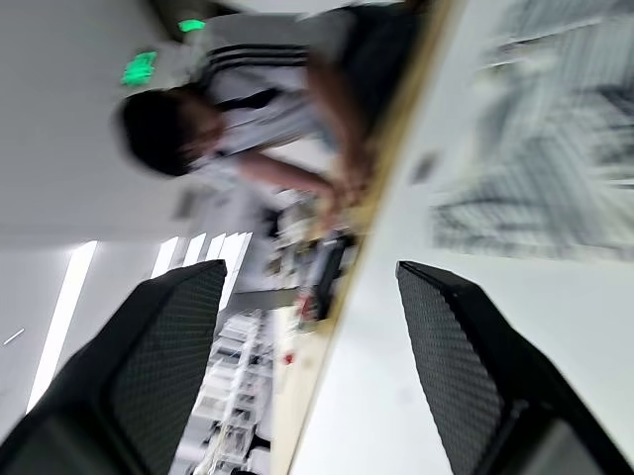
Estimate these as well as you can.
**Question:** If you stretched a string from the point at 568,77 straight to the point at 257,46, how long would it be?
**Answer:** ~30.2 in

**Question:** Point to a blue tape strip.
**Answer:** I can't find the blue tape strip in this picture.

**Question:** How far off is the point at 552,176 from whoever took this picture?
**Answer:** ~7.7 in

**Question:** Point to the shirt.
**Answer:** 555,148

